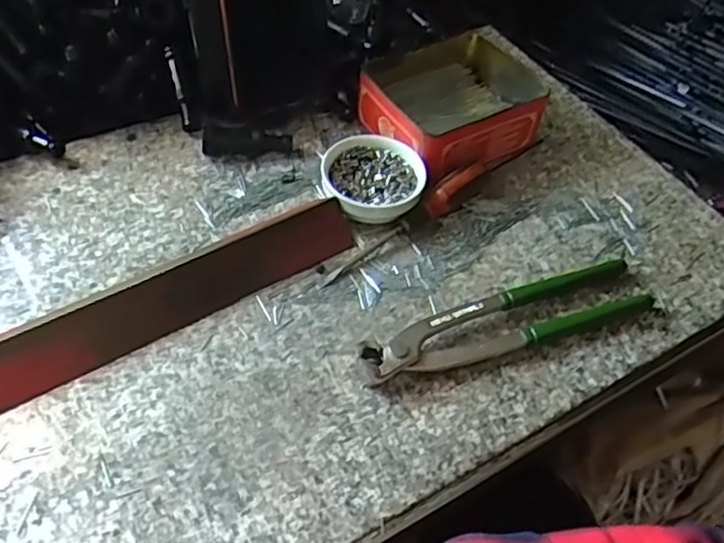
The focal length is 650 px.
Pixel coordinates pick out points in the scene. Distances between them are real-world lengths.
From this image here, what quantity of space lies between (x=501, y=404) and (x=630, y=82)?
38.8 centimetres

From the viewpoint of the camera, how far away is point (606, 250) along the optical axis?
0.47 metres

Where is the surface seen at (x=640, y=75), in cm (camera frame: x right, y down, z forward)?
(26.2, -18.3, 61.0)

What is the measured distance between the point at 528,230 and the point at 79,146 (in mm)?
339

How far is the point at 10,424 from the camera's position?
348 mm

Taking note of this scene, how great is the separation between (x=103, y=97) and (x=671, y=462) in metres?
0.81

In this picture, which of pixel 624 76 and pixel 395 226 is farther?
pixel 624 76

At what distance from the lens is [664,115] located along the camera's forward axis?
564 millimetres

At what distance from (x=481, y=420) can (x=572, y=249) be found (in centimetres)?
16.0

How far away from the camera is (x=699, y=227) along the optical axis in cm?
48.6

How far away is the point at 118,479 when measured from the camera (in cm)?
33.4

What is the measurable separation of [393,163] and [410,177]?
0.02 m

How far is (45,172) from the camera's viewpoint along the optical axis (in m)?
0.47

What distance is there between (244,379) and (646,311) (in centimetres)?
26.4

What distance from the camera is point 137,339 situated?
0.38 m

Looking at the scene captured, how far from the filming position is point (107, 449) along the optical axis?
34.3cm

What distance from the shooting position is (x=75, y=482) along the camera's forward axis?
1.086 ft

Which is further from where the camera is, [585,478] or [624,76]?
[585,478]

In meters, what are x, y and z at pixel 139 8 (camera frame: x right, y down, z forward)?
(-0.170, -0.201, 0.497)

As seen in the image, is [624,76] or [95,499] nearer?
[95,499]

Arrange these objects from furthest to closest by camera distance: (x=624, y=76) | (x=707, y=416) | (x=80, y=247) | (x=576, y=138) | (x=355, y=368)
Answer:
(x=707, y=416) > (x=624, y=76) > (x=576, y=138) > (x=80, y=247) > (x=355, y=368)

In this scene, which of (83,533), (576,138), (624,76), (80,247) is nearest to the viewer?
(83,533)

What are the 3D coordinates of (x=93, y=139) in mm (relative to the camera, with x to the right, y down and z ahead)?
(-204, -100, 496)
